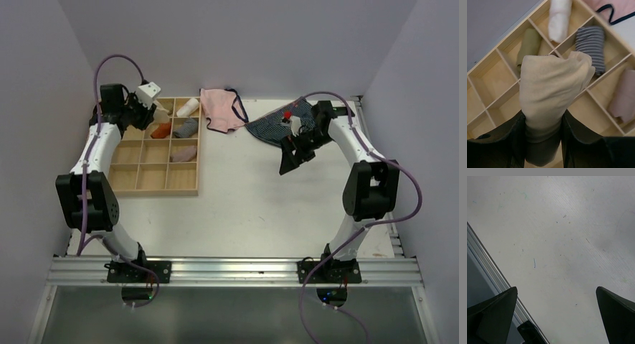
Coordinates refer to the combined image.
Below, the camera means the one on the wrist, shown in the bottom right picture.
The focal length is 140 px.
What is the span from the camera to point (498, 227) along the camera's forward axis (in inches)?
14.93

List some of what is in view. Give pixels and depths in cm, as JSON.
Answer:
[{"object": "metal rail", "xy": [475, 246], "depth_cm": 46.5}]

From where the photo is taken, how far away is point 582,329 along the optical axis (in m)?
0.31

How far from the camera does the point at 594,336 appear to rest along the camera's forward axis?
0.973ft

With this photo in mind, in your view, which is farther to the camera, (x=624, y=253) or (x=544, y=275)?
(x=544, y=275)

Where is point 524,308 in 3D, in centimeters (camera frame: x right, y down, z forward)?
(-7.8, 14.4, 41.4)

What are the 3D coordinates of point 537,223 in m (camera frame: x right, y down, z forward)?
(-0.030, -0.080, 0.301)

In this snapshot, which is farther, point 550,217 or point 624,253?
point 550,217

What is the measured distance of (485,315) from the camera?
8.4 centimetres

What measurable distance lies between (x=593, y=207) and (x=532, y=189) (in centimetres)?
13.6

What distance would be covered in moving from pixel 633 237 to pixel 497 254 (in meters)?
0.36

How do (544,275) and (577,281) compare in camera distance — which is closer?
(577,281)

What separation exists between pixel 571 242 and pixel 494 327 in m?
0.20

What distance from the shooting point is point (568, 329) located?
13.30 inches

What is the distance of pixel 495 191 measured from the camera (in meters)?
0.35

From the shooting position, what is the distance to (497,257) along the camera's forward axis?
0.42 metres

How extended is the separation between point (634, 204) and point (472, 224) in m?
0.45

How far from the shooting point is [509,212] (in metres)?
0.34
